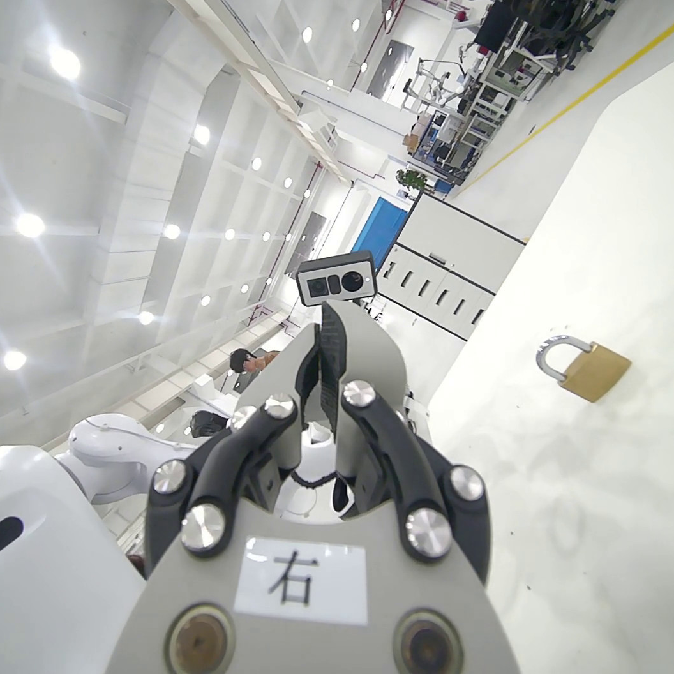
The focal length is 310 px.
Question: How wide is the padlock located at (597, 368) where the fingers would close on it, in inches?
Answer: My estimate is 1.6 in.

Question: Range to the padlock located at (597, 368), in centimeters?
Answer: Maybe 23.2 cm.

